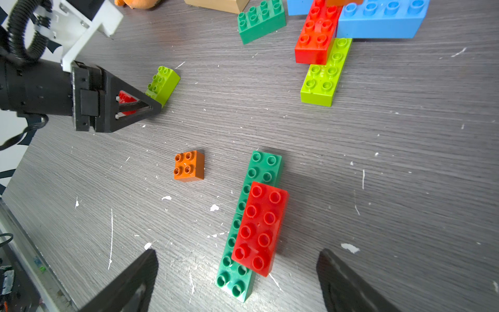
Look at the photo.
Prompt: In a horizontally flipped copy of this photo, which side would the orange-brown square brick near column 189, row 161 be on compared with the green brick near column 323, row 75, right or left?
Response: right

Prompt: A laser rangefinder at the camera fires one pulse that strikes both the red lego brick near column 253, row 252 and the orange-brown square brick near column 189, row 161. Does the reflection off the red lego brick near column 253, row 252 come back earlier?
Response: yes

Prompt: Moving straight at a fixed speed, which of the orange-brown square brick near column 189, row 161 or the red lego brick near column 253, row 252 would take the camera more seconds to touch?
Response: the orange-brown square brick

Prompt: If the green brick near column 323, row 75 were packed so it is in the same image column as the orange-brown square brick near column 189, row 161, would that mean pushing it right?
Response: no

